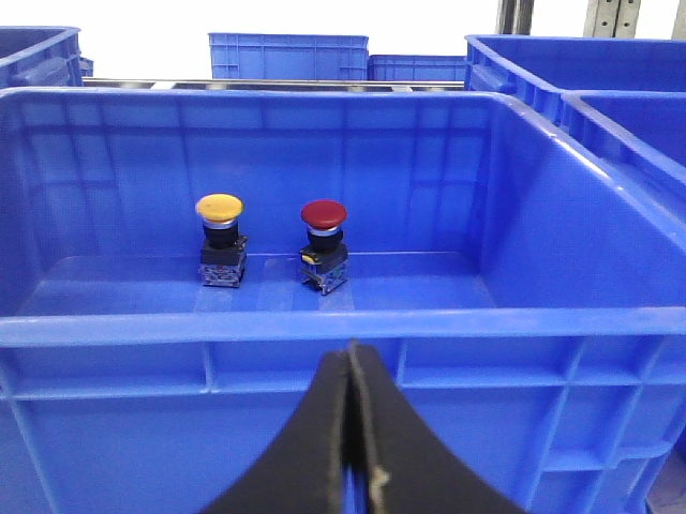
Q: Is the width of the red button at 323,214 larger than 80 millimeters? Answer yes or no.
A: No
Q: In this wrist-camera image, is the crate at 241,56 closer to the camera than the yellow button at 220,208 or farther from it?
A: Farther
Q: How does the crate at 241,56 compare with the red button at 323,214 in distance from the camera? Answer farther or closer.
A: Farther
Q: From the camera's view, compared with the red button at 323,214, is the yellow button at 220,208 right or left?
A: Left
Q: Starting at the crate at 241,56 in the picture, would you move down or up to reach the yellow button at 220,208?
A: Down
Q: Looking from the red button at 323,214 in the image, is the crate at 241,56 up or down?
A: Up
